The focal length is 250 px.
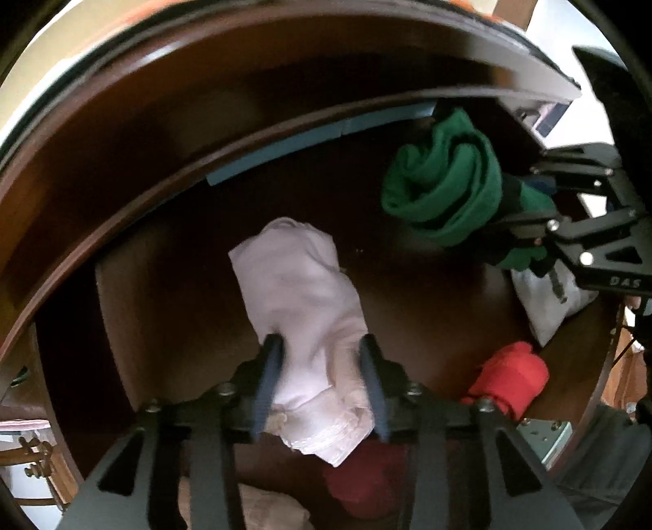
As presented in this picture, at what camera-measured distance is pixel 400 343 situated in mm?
162

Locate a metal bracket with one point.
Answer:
[546, 440]

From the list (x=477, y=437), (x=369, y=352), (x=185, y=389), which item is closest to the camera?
(x=477, y=437)

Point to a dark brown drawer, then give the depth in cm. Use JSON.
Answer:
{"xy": [412, 310], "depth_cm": 16.8}

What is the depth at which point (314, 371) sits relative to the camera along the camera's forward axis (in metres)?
0.107

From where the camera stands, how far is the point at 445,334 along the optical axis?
0.163 m

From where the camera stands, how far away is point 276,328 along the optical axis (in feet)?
0.385

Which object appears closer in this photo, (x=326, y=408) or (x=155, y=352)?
(x=326, y=408)

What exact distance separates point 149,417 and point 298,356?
7.0 centimetres

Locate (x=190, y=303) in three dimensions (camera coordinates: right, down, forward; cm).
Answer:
(-9.7, 2.0, 17.0)

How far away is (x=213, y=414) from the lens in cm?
6.0

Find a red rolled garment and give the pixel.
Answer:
(509, 379)

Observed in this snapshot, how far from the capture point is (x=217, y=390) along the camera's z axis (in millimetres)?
74

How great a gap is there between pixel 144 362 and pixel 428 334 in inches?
8.81

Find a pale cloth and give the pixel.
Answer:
[265, 510]

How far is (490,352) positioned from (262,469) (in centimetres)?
20.4

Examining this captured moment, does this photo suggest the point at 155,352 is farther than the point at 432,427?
Yes

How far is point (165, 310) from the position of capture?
6.62 inches

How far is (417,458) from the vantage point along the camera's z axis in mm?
45

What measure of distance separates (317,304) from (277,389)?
0.044 m

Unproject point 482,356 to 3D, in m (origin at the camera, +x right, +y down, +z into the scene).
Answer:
(0.131, 0.062, 0.159)
